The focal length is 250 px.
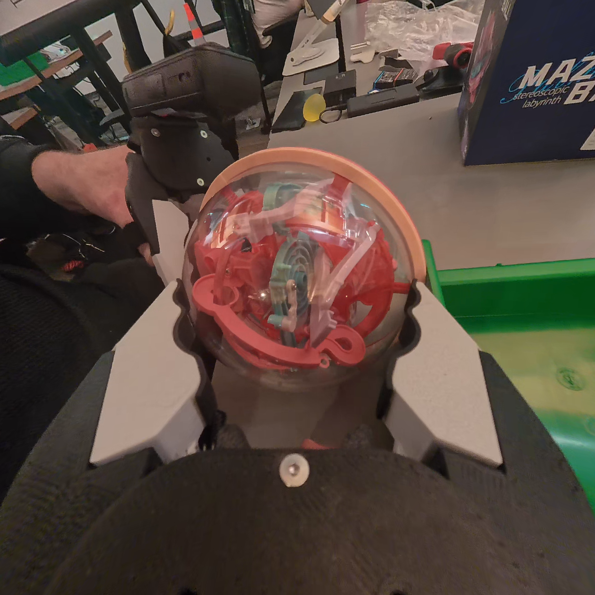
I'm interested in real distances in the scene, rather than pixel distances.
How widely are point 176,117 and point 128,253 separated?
5.630ft

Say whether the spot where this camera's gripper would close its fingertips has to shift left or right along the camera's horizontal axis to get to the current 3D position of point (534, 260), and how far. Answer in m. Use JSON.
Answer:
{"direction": "right", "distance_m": 0.227}

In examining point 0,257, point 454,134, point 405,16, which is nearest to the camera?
point 0,257

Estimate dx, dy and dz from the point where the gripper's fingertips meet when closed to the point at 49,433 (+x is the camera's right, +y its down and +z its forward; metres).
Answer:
(-0.060, 0.048, -0.092)

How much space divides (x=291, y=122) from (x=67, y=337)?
0.56 meters

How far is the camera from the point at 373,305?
133 millimetres

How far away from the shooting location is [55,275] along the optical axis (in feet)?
5.57

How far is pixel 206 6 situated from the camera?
9.115 feet

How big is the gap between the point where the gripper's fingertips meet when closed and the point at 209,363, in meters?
0.17

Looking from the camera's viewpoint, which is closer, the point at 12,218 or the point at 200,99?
the point at 200,99

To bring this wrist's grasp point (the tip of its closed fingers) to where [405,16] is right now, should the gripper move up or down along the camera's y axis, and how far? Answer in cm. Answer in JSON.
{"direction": "up", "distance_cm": 63.7}

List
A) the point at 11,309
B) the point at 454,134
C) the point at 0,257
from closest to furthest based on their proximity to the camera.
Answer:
the point at 11,309
the point at 0,257
the point at 454,134

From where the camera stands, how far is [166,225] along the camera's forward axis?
7.56 inches

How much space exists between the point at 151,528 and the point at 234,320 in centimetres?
8.8

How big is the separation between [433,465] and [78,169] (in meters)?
0.34

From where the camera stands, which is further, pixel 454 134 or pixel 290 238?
pixel 454 134

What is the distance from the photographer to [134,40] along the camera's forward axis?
0.80 metres

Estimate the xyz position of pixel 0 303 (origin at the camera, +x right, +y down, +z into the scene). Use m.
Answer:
(-0.218, 0.004, 0.184)

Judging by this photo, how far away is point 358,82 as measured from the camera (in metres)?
0.60

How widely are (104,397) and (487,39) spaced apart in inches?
18.48

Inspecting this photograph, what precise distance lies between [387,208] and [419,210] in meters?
0.22

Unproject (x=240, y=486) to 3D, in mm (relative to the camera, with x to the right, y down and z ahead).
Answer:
(-11, 36, 47)

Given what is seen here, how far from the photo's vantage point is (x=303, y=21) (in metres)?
1.05

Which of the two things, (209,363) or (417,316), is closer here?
(417,316)

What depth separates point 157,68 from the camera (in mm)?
151

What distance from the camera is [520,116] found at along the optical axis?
27.3 cm

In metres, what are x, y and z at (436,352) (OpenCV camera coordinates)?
(0.046, 0.018, 0.082)
